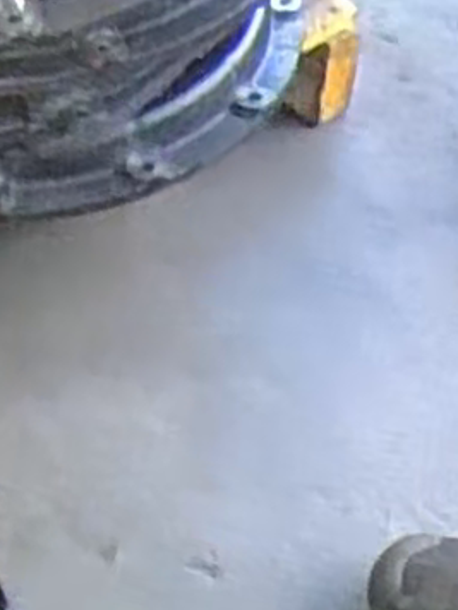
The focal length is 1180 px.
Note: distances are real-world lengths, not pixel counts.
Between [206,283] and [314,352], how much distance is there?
103 mm

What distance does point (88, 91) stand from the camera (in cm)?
78.5

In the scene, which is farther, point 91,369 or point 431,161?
point 431,161

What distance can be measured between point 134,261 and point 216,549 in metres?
0.267

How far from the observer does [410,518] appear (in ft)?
2.676

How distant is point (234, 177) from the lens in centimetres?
103.8

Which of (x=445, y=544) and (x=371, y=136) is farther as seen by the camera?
(x=371, y=136)

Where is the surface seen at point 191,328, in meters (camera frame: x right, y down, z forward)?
(-0.030, 0.018, 0.927)

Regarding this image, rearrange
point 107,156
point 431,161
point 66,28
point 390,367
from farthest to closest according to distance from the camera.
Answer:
point 431,161
point 390,367
point 107,156
point 66,28

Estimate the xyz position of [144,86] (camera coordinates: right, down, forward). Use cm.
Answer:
(-5.8, -15.1, 80.9)

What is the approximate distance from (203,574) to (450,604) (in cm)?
16.0

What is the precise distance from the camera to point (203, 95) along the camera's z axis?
869 mm

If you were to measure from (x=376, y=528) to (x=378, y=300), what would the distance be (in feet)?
0.714

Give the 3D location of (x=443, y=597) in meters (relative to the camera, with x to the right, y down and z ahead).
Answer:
(0.127, 0.174, 0.719)

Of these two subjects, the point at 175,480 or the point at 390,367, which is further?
the point at 390,367

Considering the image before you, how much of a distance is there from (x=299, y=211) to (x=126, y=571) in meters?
0.372

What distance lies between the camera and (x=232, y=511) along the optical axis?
2.680 feet

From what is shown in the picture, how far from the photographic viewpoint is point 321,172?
3.480 ft

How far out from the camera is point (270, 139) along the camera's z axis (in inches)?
42.56

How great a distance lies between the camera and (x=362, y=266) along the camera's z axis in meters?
0.981

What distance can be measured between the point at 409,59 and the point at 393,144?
0.127 m

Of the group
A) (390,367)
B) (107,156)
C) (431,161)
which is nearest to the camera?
(107,156)

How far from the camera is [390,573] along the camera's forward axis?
0.749m
